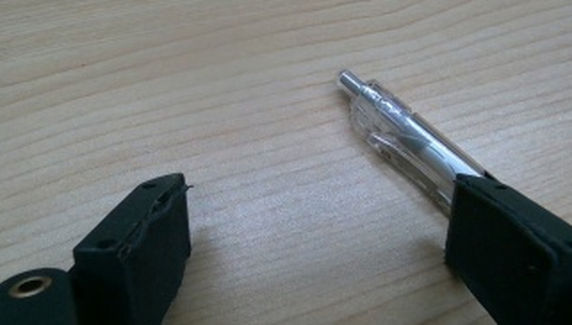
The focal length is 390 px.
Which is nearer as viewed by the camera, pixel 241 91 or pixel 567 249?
pixel 567 249

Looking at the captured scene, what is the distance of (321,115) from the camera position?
0.423 ft

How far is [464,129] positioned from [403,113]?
26 mm

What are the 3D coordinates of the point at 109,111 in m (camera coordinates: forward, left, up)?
(0.128, 0.059, 0.017)

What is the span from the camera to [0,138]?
12.1 centimetres

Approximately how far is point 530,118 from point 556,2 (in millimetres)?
67

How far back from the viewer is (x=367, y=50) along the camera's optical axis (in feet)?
0.475

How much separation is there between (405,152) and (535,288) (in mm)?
56

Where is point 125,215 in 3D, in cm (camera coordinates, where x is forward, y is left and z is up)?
(7.1, 3.0, -1.0)

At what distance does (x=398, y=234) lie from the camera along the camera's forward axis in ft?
0.353

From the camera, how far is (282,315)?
3.77 inches

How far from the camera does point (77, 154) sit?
11.9 centimetres

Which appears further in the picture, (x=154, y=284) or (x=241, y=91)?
(x=241, y=91)

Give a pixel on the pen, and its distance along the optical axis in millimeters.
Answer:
(408, 138), 114 millimeters

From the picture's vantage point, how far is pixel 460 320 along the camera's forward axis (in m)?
0.096

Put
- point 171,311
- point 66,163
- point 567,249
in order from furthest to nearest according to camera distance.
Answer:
point 66,163 → point 171,311 → point 567,249

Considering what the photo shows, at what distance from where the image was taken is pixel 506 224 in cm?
7.1
